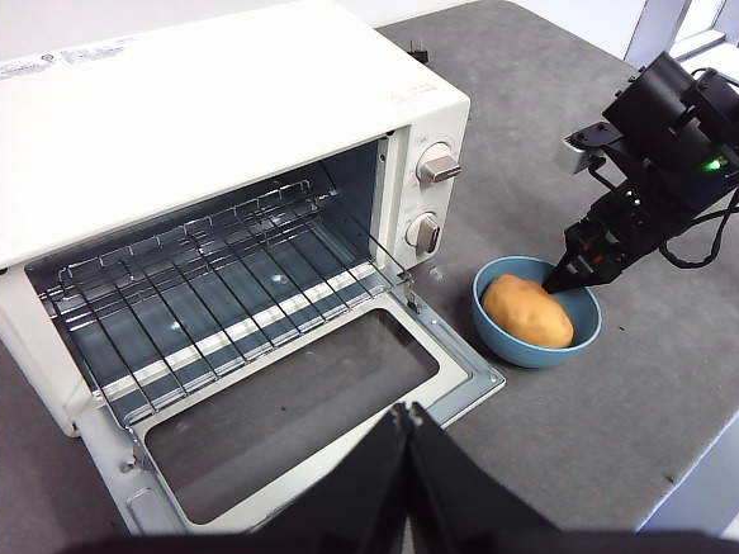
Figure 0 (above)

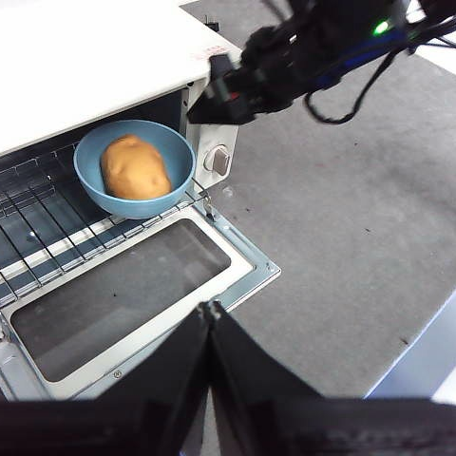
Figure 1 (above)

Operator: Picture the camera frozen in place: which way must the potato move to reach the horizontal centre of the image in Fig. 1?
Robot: right
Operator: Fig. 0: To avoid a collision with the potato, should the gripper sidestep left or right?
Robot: left
